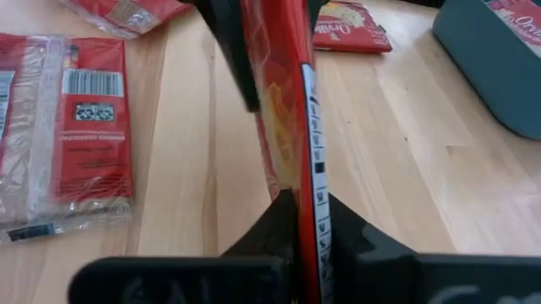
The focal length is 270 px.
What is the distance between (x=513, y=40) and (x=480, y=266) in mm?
378

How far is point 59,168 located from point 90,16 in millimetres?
165

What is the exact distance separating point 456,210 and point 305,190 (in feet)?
0.733

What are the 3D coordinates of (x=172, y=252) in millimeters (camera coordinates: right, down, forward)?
(-59, 60, 164)

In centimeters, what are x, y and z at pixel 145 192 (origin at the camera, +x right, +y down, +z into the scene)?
(-8.3, 2.6, 18.0)

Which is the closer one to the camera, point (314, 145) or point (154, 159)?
point (314, 145)

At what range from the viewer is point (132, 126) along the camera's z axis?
205 mm

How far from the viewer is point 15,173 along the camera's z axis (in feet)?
0.511

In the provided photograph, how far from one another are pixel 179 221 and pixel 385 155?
0.605 feet

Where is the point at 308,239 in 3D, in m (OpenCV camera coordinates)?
(0.010, 0.023, 0.072)

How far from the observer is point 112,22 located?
0.816ft

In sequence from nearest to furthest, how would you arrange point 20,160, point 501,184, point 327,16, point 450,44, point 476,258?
point 476,258, point 20,160, point 501,184, point 327,16, point 450,44

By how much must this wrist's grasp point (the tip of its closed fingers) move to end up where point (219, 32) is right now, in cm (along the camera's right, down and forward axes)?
(-3.2, -6.8, 0.3)

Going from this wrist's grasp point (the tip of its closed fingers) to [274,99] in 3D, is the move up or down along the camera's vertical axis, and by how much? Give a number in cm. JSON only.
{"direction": "up", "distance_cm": 3.7}

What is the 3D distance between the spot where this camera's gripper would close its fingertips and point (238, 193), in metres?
0.093

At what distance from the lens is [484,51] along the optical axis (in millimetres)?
328

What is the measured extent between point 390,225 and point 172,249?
0.158m

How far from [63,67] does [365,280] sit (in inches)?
9.70

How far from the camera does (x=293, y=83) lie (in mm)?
80

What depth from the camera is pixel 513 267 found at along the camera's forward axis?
3.4 cm

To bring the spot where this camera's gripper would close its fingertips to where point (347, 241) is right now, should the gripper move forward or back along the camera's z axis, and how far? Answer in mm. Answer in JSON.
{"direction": "back", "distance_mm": 44}

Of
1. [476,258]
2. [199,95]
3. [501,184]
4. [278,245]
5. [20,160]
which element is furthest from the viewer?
[501,184]

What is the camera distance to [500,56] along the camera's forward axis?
12.22 inches

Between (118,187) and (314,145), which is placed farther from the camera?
(118,187)

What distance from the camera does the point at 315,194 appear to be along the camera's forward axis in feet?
0.237

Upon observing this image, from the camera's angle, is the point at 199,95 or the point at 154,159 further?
the point at 199,95

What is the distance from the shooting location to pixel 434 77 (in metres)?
0.348
